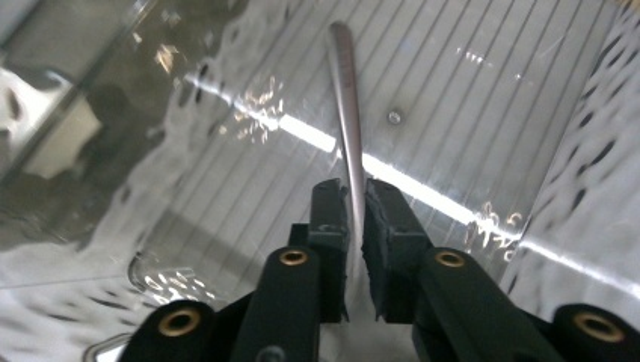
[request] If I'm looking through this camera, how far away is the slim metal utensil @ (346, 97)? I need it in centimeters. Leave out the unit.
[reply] 16.2
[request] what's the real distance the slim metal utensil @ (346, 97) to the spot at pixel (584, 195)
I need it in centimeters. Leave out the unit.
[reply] 10.5
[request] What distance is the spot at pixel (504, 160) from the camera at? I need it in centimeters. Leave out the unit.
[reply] 15.4
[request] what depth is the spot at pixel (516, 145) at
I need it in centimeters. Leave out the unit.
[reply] 15.5
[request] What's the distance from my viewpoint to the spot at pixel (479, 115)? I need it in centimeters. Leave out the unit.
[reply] 15.9
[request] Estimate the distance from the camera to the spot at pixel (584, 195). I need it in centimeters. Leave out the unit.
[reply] 11.9
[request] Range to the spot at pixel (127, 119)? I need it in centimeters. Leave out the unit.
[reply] 16.5
